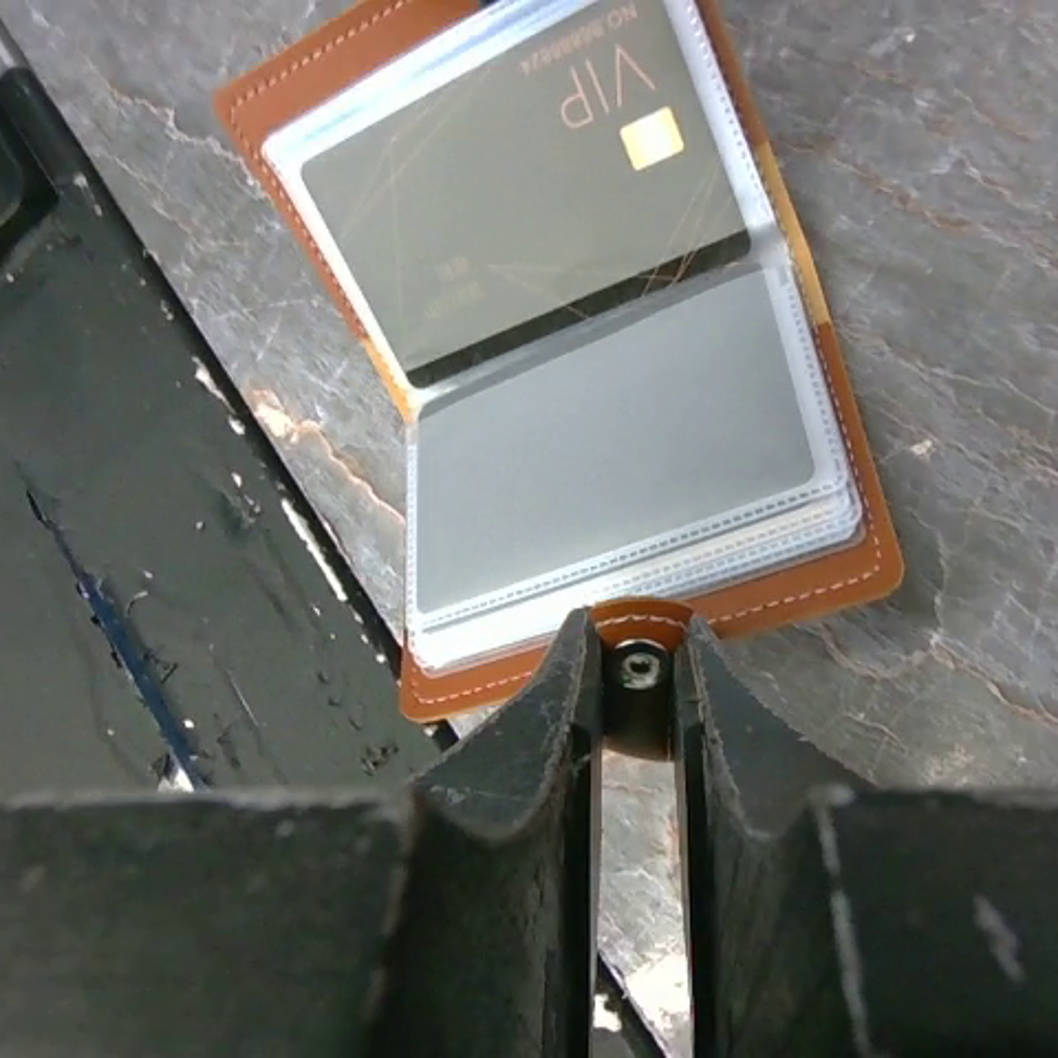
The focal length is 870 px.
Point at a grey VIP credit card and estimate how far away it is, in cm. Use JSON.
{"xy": [549, 188], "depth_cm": 17.5}
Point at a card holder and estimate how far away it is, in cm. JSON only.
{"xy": [613, 439], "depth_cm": 17.3}
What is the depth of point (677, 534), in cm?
16.1
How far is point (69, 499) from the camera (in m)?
0.234
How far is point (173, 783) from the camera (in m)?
0.216
